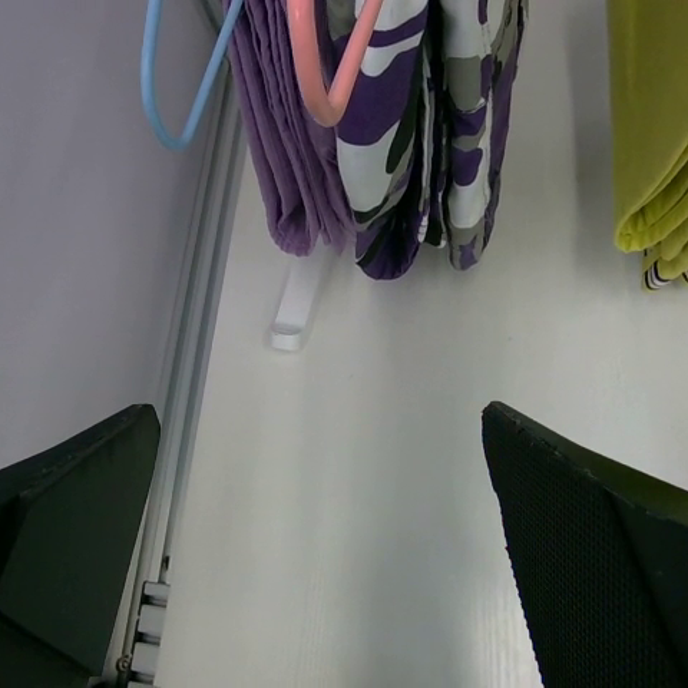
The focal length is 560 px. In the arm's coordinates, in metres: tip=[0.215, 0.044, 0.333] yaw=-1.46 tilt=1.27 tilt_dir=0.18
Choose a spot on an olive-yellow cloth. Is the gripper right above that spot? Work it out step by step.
Olive-yellow cloth: at (671, 197)
Going straight down, the gripper lands at: (412, 520)
Error right in the picture ≈ 0.177 m
Error up in the picture ≈ 0.169 m
Picture right, in the arm's axes = (cos(yaw), sin(yaw)) = (cos(-1.46), sin(-1.46)) = (0.111, -0.994)
Picture up, in the arm's axes = (-sin(yaw), cos(yaw)) = (0.994, 0.111)
Move = error right · picture right + error up · picture up = 0.177 · (0.111, -0.994) + 0.169 · (0.994, 0.111) = (0.188, -0.157) m
Target = tip + move = (0.215, 0.044) + (0.188, -0.157) = (0.403, -0.113) m
Distance to move = √(0.188² + (-0.157)²) = 0.245 m
Lined up (within 0.02 m)? 0.245 ≥ 0.02, so no
